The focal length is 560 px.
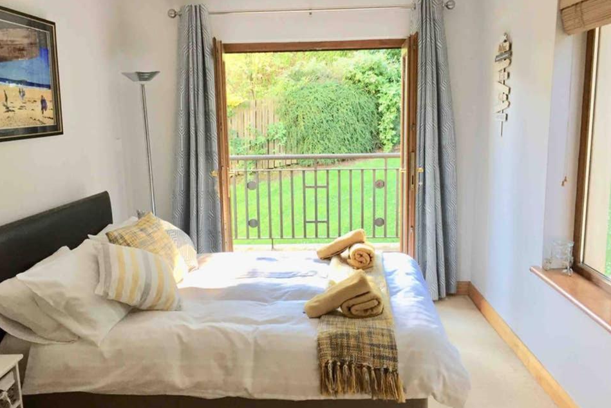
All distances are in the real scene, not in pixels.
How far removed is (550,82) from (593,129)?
0.34 metres

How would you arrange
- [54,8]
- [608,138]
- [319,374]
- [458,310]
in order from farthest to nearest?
[458,310], [54,8], [608,138], [319,374]

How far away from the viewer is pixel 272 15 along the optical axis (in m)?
4.41

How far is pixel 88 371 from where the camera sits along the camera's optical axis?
2.35 metres

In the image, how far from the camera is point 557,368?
2.93 m

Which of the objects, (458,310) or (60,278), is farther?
(458,310)

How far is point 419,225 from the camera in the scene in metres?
4.53

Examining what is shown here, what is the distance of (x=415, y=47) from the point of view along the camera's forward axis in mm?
4295

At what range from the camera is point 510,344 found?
3.65 m

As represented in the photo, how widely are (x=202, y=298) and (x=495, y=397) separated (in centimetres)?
167

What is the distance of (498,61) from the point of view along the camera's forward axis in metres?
3.87

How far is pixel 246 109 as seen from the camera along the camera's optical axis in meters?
6.78

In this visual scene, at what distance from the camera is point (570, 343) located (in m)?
2.77

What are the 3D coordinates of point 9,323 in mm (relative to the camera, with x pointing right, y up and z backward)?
(-1255, -507, -2367)

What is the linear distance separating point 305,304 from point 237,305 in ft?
1.18

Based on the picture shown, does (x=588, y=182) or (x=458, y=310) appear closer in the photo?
(x=588, y=182)

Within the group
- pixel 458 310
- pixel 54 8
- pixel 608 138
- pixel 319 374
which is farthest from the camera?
pixel 458 310

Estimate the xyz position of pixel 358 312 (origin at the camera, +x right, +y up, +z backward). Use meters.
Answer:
(0.24, -0.48, -2.48)

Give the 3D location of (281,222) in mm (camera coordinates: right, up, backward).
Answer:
(-258, -197, -5882)

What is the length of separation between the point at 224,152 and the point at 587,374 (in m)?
3.02

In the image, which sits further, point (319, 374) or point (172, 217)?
point (172, 217)

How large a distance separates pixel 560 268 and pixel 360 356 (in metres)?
1.47

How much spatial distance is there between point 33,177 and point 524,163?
2858 millimetres
